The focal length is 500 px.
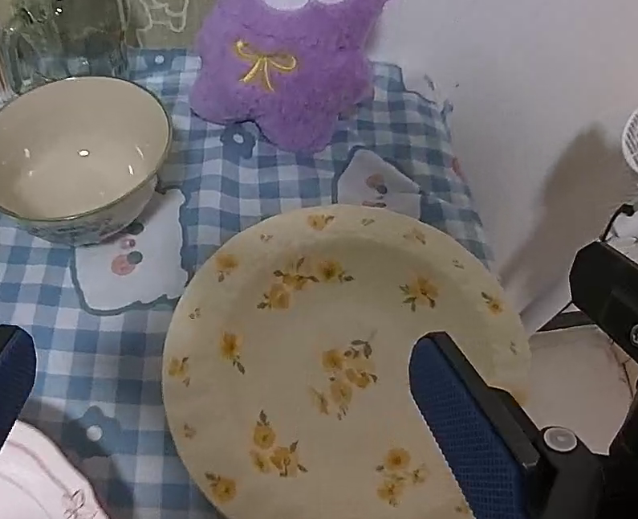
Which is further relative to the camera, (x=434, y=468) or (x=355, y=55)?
(x=355, y=55)

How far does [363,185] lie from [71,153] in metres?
0.209

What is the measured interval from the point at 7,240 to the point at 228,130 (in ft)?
0.606

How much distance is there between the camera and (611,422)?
1.079 meters

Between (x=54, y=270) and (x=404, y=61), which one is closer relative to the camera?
(x=54, y=270)

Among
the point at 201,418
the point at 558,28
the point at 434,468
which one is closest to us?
the point at 201,418

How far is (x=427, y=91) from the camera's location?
1.459ft

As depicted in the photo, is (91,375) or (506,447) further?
(91,375)

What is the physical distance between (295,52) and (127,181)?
0.143 m

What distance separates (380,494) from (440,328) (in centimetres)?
10.8

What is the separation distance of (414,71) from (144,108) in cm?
28.0

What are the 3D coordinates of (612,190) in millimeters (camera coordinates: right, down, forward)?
(490, -93, 704)

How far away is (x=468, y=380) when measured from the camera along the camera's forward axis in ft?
0.320

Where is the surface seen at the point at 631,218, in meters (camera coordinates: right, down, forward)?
(0.357, -0.031, 0.476)

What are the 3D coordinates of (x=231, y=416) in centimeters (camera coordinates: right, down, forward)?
(-4.1, 7.9, 23.6)

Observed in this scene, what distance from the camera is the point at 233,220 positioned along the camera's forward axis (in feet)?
1.072

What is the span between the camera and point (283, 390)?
269mm

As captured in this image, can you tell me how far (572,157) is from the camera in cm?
62.6

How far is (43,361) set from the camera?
252mm

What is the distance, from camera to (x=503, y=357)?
0.272 metres

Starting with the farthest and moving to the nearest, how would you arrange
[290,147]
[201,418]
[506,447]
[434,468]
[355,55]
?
[290,147]
[355,55]
[434,468]
[201,418]
[506,447]

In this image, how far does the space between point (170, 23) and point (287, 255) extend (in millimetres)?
261

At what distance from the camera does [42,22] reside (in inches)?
10.88
